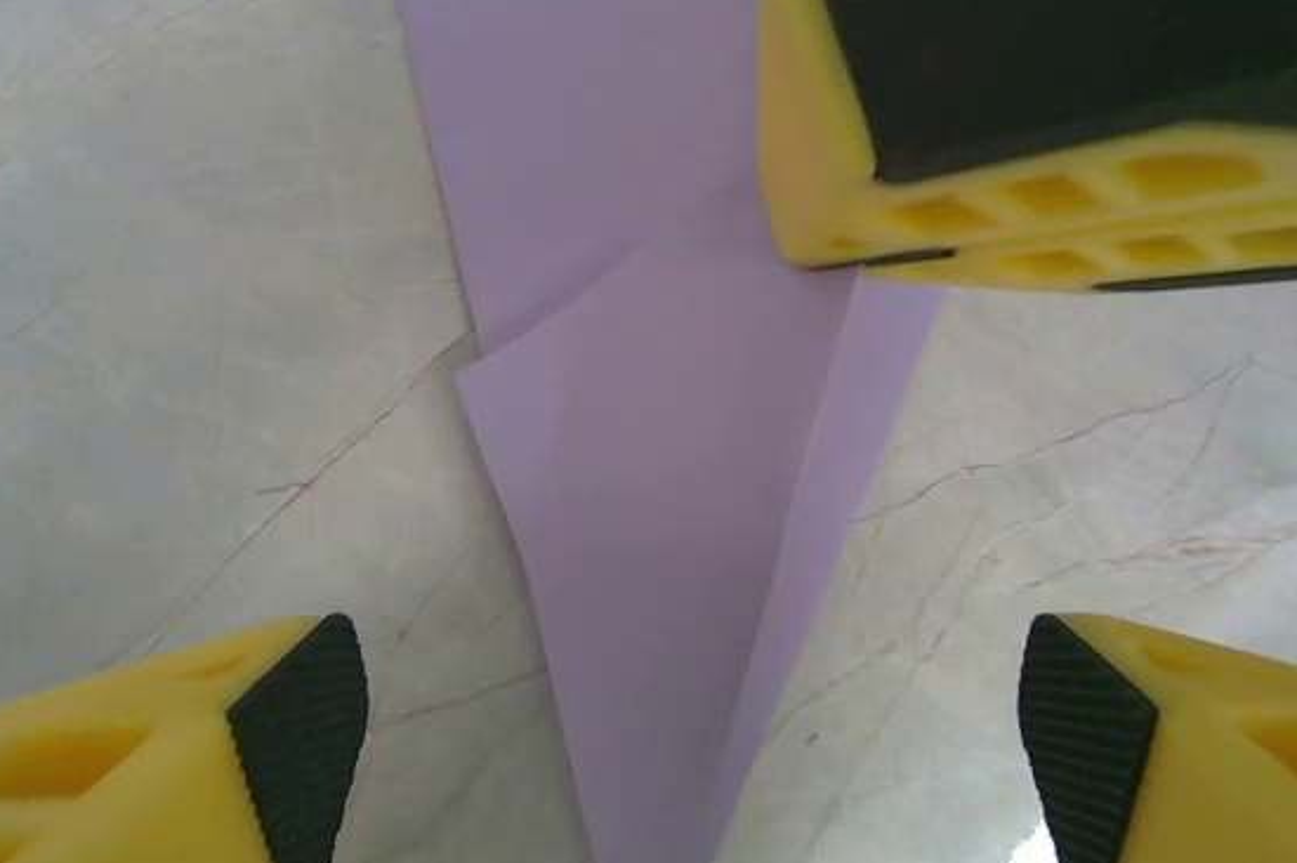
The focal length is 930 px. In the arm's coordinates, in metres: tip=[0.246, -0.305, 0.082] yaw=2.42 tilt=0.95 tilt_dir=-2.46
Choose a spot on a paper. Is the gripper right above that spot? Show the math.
Paper: at (635, 496)
Going straight down, the gripper lands at: (601, 712)
Gap right in the picture ≈ 0.003 m
Gap up in the picture ≈ 0.032 m
Picture right, in the arm's axes = (cos(yaw), sin(yaw)) = (cos(2.42), sin(2.42)) = (-0.751, 0.661)
Picture up, in the arm's axes = (-sin(yaw), cos(yaw)) = (-0.661, -0.751)
Move = gap right × picture right + gap up × picture up = 0.003 × (-0.751, 0.661) + 0.032 × (-0.661, -0.751) = (-0.023, -0.022) m
New position = tip + move = (0.246, -0.305) + (-0.023, -0.022) = (0.223, -0.327) m
Distance to move = √((-0.023)² + (-0.022)²) = 0.032 m
Lined up (within 0.02 m)? 0.032 ≥ 0.02, so no
